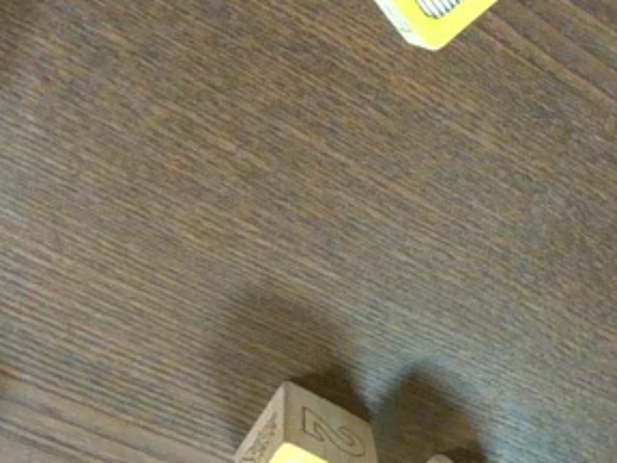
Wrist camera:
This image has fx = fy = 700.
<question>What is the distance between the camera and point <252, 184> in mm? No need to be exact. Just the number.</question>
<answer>184</answer>
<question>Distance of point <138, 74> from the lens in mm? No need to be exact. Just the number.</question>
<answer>175</answer>
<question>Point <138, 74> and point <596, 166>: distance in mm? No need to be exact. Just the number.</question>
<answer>121</answer>
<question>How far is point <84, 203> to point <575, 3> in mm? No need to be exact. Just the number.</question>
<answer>135</answer>
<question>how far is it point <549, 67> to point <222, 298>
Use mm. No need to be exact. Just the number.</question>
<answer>106</answer>
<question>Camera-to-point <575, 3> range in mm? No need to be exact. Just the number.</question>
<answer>171</answer>
